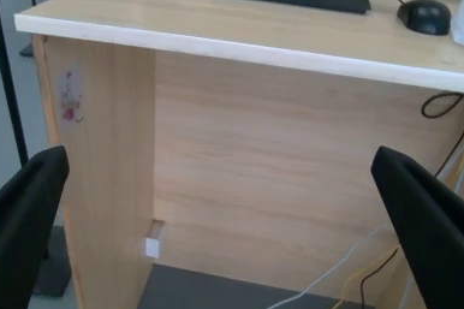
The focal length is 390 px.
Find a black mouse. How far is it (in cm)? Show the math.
Location: (423, 12)
Edge pixels: (398, 13), (450, 19)
Size in pixels = √((450 − 398)² + (19 − 13)²) = 52 px
Physical size ≈ 6.5 cm
Distance = focal length × physical size / size in pixels = 390 × 6.5 / 52 = 48.8 cm
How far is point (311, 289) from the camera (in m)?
1.24
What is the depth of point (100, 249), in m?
0.82
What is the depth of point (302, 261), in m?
1.19
